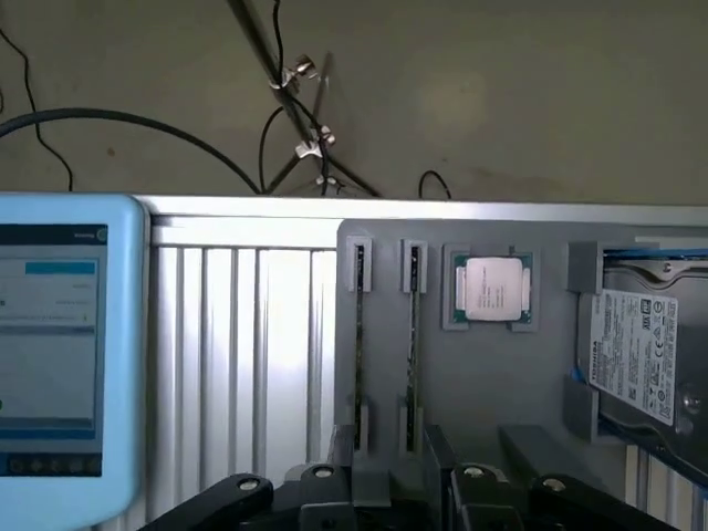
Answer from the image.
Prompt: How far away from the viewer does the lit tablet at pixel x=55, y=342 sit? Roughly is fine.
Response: 28 cm

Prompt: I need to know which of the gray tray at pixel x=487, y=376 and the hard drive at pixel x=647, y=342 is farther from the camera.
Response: the gray tray

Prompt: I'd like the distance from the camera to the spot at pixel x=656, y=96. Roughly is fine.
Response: 115 cm

